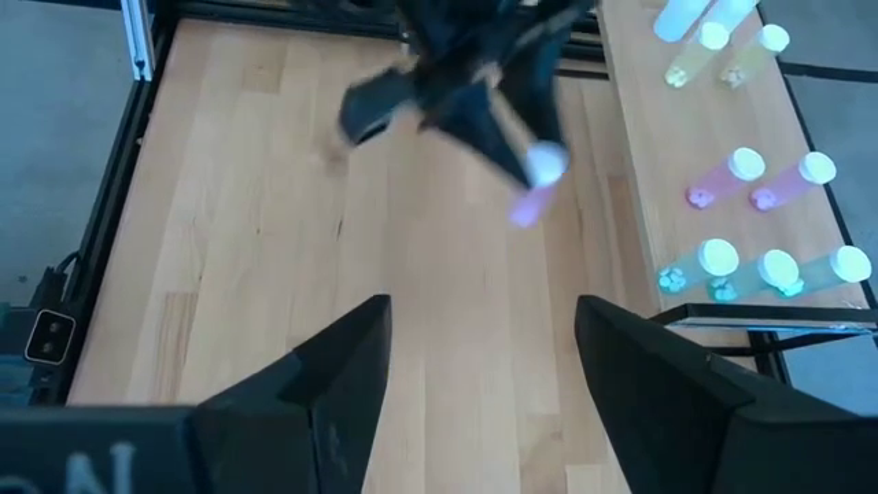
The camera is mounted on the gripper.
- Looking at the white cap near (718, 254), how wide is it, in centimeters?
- To grasp the white cap near (718, 254), the gripper must open about 2.7 cm.
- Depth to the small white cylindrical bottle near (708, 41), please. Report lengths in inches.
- The small white cylindrical bottle near (708, 41) lies at roughly 15.8 in from the camera.
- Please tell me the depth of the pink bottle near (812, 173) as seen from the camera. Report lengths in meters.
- The camera sees the pink bottle near (812, 173) at a depth of 0.356 m.
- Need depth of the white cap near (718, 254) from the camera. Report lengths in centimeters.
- From the viewpoint of this photo, the white cap near (718, 254) is 31.4 cm away.
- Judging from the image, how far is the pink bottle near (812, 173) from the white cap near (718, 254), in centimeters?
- The 3D distance between the pink bottle near (812, 173) and the white cap near (718, 254) comes to 13.0 cm.
